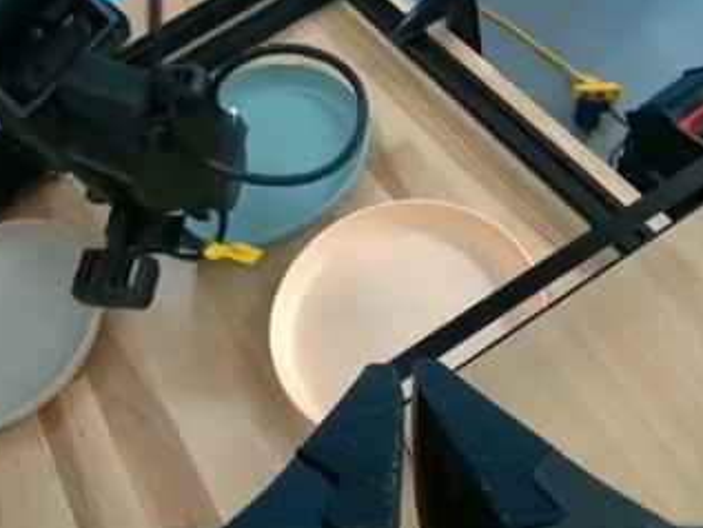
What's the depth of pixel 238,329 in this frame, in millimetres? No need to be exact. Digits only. 528
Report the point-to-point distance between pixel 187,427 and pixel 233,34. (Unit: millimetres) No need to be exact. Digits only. 380
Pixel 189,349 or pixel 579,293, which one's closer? pixel 579,293
